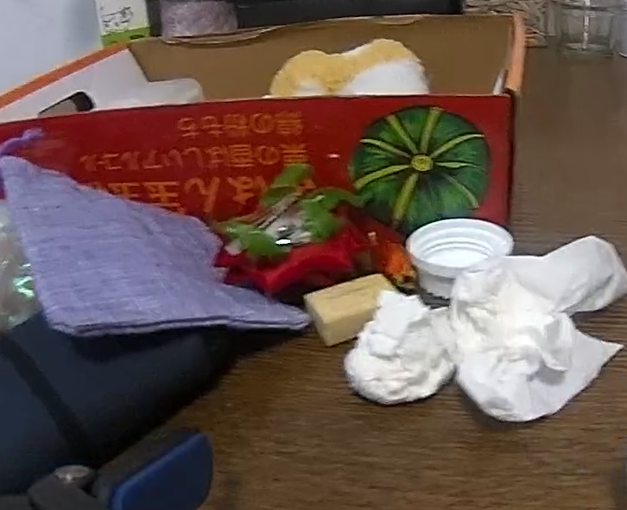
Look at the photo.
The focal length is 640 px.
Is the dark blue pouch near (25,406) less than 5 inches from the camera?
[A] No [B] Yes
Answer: [A]
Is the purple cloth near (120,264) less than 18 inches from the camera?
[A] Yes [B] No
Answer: [A]
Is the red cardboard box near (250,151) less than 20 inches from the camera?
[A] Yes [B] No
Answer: [A]
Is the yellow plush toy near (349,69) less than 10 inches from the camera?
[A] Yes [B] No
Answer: [B]
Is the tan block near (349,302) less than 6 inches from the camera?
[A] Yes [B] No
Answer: [B]
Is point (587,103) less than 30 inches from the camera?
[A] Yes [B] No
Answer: [A]
